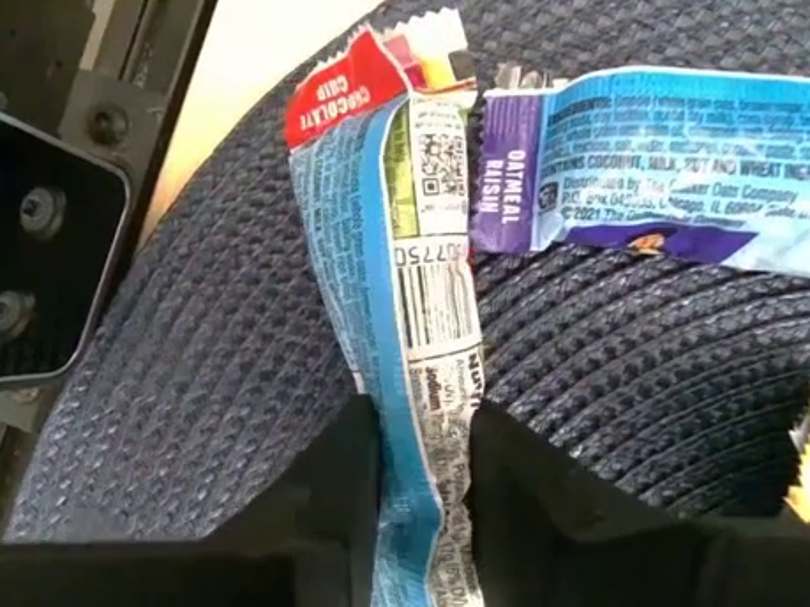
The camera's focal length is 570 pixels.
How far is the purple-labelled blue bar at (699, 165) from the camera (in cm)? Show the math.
Real size ≈ 3.2 cm
Edges: (692, 260), (708, 70)
Size in the image = √((708 - 692)² + (260 - 70)²) = 191 px
Depth = focal length · real size / size in the image = 570 · 3.2 / 191 = 9.5 cm
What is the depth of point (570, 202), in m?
0.100
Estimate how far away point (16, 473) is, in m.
0.129
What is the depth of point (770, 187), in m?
0.093
